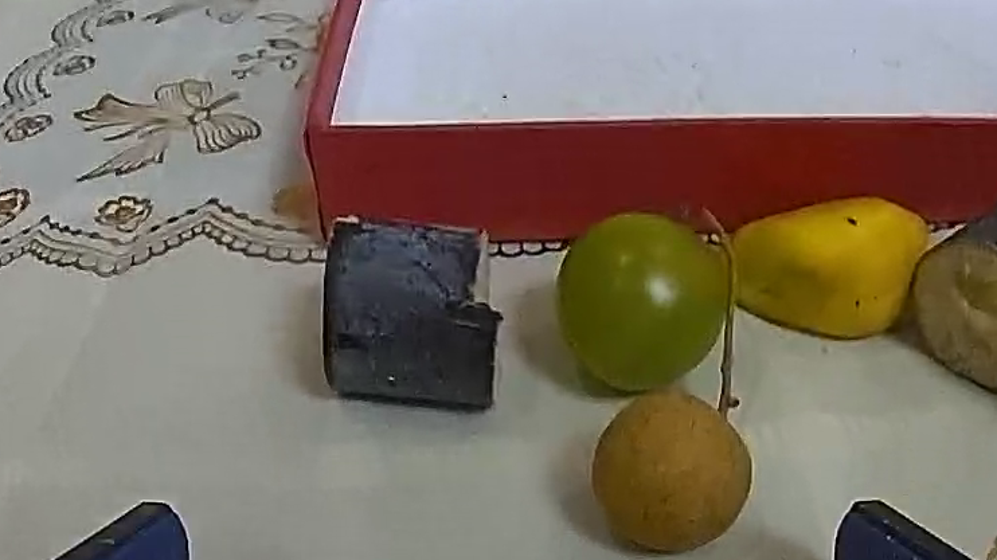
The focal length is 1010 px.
Distance from the small brown round fruit @ x=668, y=470 to the green round fruit @ x=638, y=277, in millimeters?
46
What width must the gripper clear to close on the small brown round fruit @ x=668, y=470, in millimeters?
26
